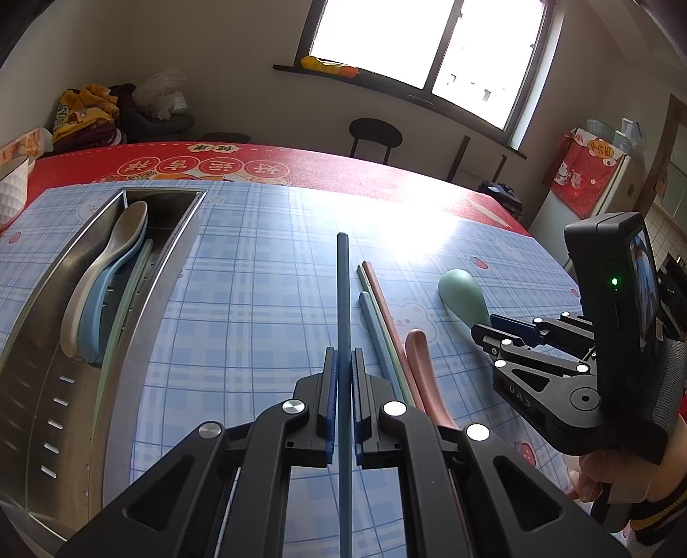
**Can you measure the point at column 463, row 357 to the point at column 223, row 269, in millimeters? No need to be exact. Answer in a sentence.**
The distance separating the point at column 463, row 357 and the point at column 223, row 269 is roughly 201 millimeters.

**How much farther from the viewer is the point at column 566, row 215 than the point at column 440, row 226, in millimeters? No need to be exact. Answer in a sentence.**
Along the optical axis, the point at column 566, row 215 lies beyond the point at column 440, row 226 by 889 millimeters.

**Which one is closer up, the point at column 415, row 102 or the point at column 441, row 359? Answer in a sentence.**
Comparing the point at column 415, row 102 with the point at column 441, row 359, the nearer to the camera is the point at column 441, row 359.

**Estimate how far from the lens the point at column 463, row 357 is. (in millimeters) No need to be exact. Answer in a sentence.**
The point at column 463, row 357 sits 194 millimeters from the camera.

